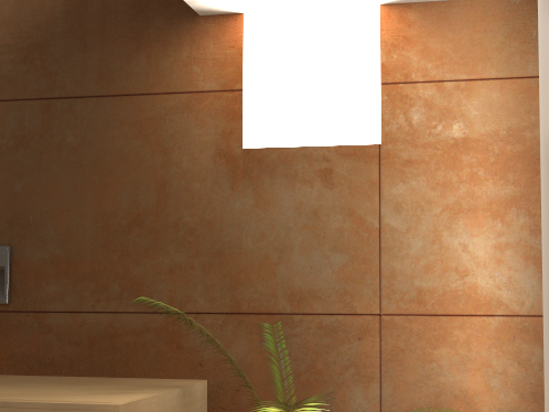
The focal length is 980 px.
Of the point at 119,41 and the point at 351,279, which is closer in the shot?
the point at 351,279

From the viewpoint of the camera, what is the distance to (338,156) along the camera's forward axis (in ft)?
13.6

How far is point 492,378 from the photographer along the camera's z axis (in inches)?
155

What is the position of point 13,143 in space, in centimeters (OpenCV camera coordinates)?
(-120, -29, 449)

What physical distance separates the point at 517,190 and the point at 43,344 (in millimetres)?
2174

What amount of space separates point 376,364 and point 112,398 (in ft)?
3.81

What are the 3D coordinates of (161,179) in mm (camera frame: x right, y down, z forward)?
(-499, -119, 4322)

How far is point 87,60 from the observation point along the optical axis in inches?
175

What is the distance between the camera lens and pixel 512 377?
3909 millimetres

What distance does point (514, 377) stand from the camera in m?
3.91

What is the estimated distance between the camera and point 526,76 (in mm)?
4004

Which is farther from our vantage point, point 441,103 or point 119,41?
point 119,41

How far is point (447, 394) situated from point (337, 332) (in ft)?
1.68

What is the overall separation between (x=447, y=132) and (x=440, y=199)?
0.92ft

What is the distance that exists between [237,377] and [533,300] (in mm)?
1270

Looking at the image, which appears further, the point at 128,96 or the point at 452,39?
the point at 128,96

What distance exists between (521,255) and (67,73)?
7.10ft

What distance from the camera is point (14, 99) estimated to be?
4514mm

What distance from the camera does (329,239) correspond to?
413 cm

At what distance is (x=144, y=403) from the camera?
3451 millimetres

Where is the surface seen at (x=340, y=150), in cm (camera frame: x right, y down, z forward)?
(28, -24, 415)
